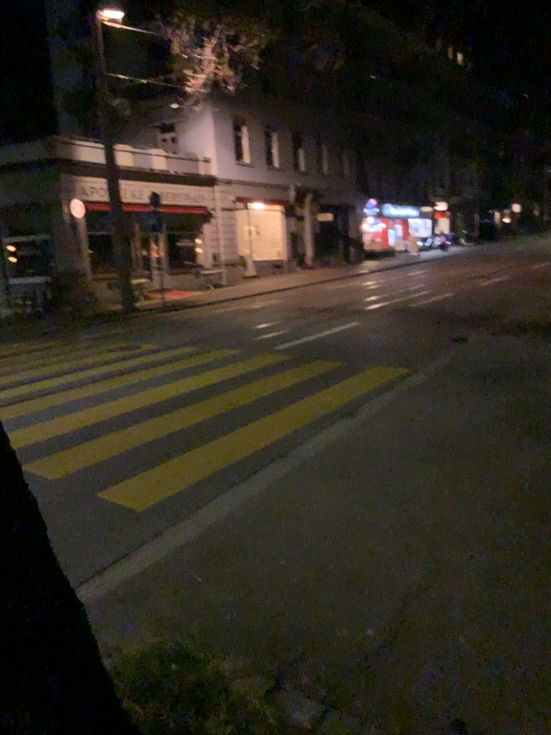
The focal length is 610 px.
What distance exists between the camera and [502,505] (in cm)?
370

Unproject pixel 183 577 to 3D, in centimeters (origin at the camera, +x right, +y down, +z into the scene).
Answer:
(-45, 109, 308)

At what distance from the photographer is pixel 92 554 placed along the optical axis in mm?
3705

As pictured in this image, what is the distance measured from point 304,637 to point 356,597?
1.40ft

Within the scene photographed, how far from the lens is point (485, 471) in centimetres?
431

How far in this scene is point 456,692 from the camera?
6.91ft

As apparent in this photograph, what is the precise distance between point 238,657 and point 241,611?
0.38 metres

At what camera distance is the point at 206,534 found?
376 cm

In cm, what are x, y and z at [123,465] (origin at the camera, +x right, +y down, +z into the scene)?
(-122, 86, 498)

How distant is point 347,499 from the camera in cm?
407

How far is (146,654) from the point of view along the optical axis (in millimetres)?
2135

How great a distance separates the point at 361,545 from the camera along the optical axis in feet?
11.1

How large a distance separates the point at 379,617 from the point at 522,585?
0.71m

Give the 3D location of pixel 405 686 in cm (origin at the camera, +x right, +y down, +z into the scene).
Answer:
(46, 114, 215)

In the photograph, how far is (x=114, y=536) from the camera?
3.93 m
